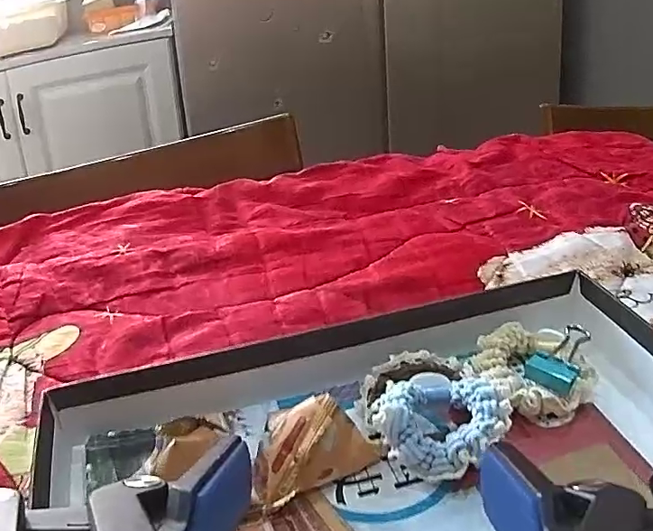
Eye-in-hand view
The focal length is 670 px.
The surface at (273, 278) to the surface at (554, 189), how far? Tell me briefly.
Around 277 millimeters, point to point.
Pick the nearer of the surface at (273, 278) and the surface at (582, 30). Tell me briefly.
The surface at (273, 278), by the look of it.
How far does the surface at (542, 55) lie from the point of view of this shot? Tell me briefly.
It's roughly 1520 millimeters from the lens.
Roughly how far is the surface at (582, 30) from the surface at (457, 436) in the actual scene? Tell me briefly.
The distance is about 1508 millimeters.
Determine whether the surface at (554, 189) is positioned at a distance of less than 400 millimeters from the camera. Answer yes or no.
No
